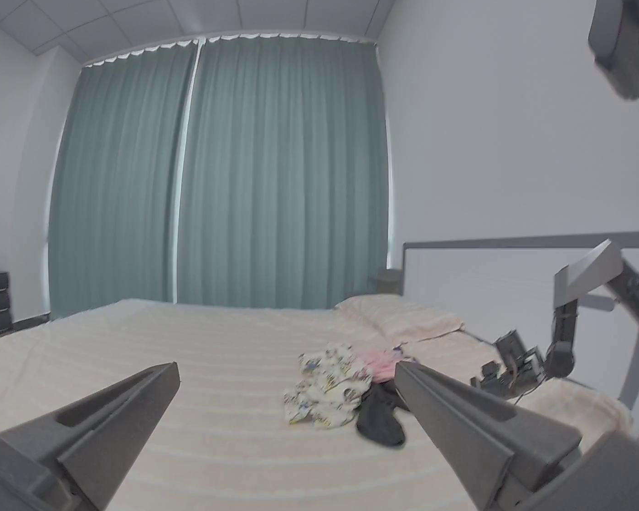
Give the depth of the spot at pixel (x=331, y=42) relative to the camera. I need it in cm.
187.2
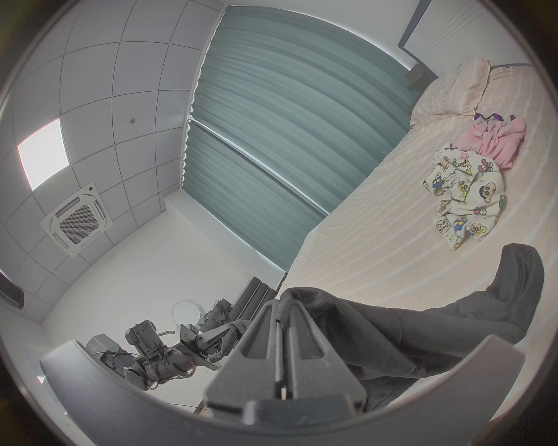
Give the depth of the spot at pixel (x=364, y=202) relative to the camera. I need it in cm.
90.4
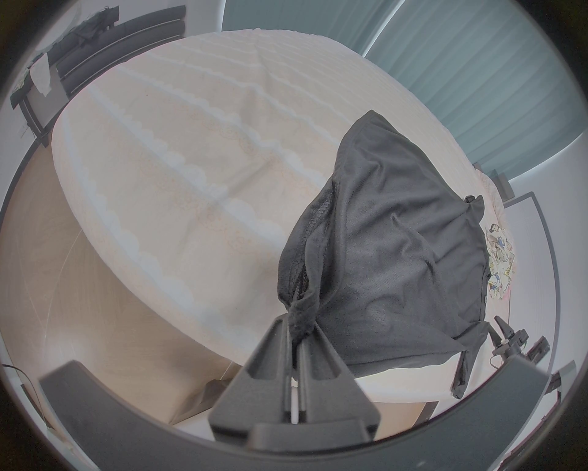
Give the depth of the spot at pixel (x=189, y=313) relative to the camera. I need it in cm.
9.3
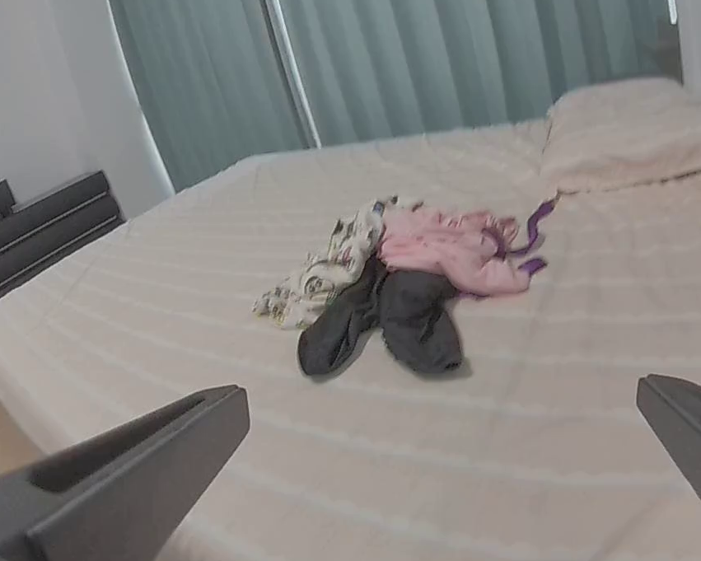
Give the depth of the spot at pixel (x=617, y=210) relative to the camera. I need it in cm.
67.1
